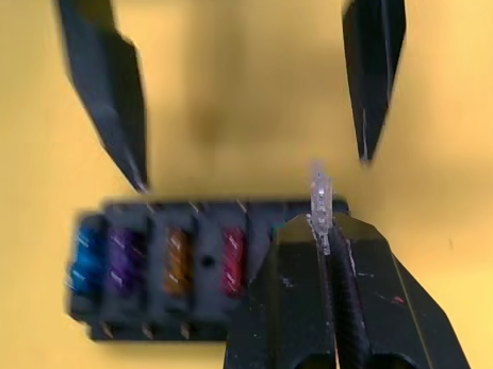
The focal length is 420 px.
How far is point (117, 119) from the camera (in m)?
0.132
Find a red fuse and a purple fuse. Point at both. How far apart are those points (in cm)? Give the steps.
Red fuse: pixel (234, 236), depth ≈ 14.3 cm
Purple fuse: pixel (126, 241), depth ≈ 14.3 cm
Offset across the image ≈ 3.8 cm
Depth offset = 14.3 − 14.3 = 0.0 cm
Total distance = √(offset across the image² + depth offset²) = √(3.8² + 0.0²) = 3.8 cm
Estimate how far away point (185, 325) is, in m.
0.143
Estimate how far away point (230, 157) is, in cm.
17.6
